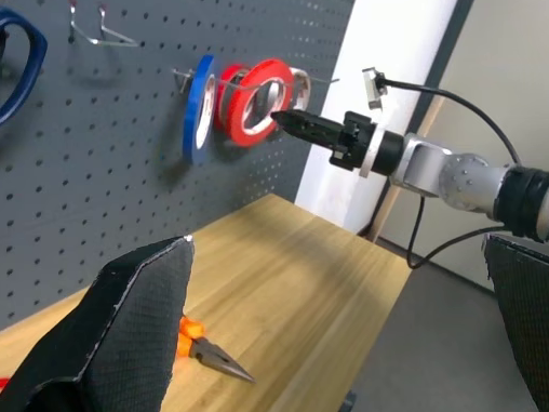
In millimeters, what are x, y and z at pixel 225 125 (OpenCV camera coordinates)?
(-59, -96, 520)

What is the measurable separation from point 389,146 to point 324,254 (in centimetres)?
24.8

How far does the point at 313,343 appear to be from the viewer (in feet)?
1.569

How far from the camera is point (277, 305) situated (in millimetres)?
519

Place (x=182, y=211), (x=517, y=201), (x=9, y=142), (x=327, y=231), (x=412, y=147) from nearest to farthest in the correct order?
(x=9, y=142) → (x=517, y=201) → (x=412, y=147) → (x=182, y=211) → (x=327, y=231)

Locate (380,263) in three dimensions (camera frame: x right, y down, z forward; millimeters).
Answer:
(173, 94, 684)

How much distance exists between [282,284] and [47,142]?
32.7 cm

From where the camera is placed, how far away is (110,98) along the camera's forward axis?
370 millimetres

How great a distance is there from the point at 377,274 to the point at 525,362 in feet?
1.932

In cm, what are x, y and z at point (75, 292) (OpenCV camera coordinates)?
(-20.3, 8.9, 44.3)

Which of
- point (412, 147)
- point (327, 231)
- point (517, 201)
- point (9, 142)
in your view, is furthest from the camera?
point (327, 231)

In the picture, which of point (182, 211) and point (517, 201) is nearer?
point (517, 201)

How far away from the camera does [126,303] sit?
7.0 cm

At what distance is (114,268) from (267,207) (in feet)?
2.179

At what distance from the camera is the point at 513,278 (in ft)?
0.287

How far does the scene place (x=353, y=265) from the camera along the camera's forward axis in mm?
656

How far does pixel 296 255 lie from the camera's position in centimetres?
63.0

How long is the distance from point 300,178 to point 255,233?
0.239 m

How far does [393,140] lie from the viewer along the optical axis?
45.8 centimetres

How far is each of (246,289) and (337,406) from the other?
7.07 inches

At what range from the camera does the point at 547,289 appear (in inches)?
2.93

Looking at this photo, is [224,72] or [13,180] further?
[224,72]

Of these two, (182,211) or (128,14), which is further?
(182,211)
